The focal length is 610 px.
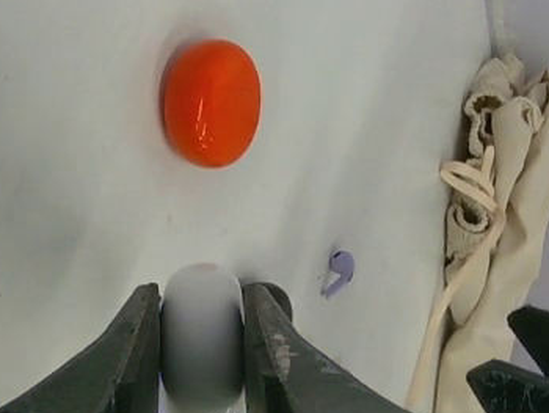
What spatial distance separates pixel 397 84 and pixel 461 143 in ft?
0.789

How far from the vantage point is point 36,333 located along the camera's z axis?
0.612 feet

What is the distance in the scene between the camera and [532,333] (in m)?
0.297

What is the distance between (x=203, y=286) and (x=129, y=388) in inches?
2.18

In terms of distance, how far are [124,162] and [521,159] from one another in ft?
1.764

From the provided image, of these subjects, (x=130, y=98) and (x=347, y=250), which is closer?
(x=130, y=98)

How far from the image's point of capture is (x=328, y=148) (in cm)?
36.8

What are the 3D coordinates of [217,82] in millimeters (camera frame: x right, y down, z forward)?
(-21, -45, 223)

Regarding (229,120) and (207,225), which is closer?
(229,120)

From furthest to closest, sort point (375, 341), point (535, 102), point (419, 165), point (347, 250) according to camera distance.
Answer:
point (535, 102) > point (419, 165) > point (375, 341) > point (347, 250)

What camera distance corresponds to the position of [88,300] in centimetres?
20.6

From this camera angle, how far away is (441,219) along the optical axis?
2.132 feet

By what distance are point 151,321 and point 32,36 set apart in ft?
0.325

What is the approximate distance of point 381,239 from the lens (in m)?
0.483

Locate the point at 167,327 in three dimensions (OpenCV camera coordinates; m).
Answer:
(-0.024, 0.027, 0.136)

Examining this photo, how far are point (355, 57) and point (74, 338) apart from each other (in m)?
0.256

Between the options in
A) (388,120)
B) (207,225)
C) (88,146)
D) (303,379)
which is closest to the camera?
(303,379)

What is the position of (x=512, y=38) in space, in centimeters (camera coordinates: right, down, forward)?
(26.5, -18.9, 72.0)

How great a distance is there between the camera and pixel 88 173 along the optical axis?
0.649 feet

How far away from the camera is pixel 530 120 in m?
0.666

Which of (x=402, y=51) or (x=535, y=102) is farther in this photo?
(x=535, y=102)

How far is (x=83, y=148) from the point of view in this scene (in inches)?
7.65

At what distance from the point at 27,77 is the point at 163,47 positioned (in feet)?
0.209
